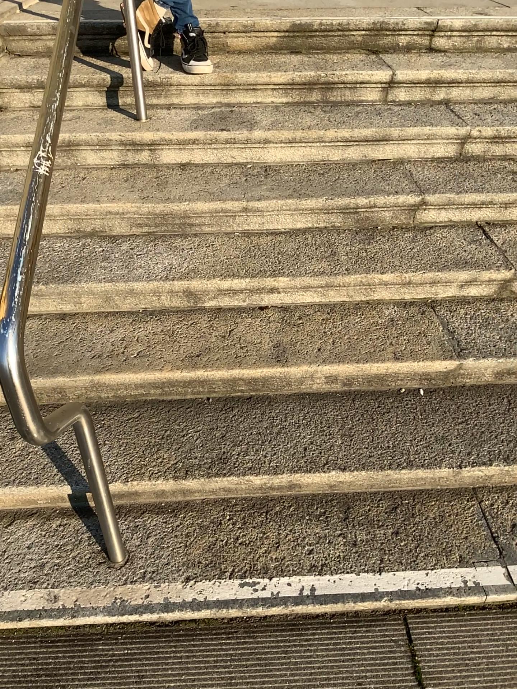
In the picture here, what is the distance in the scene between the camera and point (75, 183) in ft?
7.08

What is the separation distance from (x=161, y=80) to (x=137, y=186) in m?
0.56

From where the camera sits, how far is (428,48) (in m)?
2.61

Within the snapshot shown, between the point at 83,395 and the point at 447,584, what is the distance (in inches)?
45.5

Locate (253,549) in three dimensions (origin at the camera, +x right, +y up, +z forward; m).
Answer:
(-0.01, -0.58, 1.56)

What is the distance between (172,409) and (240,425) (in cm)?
23

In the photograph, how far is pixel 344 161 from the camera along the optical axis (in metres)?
2.27

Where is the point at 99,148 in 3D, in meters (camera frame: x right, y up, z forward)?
(-0.63, 0.75, 2.27)

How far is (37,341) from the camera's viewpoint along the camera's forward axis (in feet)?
6.07

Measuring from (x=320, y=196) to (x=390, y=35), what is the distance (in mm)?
1054

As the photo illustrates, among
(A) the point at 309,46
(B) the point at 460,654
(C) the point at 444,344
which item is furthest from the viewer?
(A) the point at 309,46

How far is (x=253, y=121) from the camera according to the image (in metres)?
2.35

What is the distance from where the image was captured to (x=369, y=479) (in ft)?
5.35

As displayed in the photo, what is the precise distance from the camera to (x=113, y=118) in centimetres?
231

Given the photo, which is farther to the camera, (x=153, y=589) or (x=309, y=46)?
(x=309, y=46)

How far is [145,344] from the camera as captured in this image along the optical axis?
6.03 ft

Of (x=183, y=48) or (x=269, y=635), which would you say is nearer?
(x=269, y=635)

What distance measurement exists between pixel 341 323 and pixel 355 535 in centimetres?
69

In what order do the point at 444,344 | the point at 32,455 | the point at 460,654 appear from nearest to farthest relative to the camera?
the point at 460,654 < the point at 32,455 < the point at 444,344

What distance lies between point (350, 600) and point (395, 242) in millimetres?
1234

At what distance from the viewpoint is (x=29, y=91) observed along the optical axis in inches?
95.2

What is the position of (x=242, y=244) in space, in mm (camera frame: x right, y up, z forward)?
(-55, 337, 2082)

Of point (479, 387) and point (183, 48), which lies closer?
point (479, 387)
